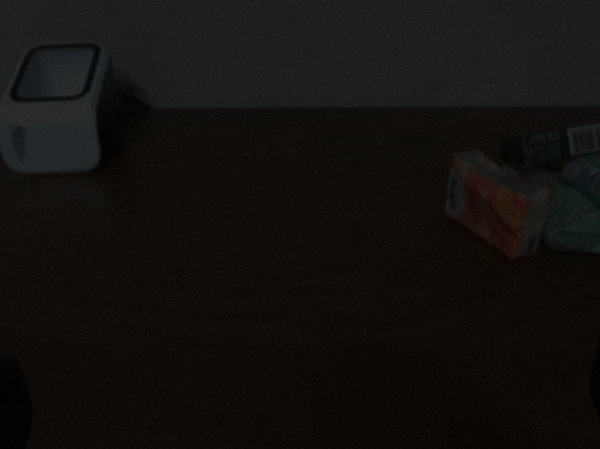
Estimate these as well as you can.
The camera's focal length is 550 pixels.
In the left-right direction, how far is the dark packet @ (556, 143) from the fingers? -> Right 0.184 metres
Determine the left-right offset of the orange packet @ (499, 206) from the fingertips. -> Right 0.133 metres
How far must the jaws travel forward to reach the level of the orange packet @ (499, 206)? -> Approximately 0.259 metres
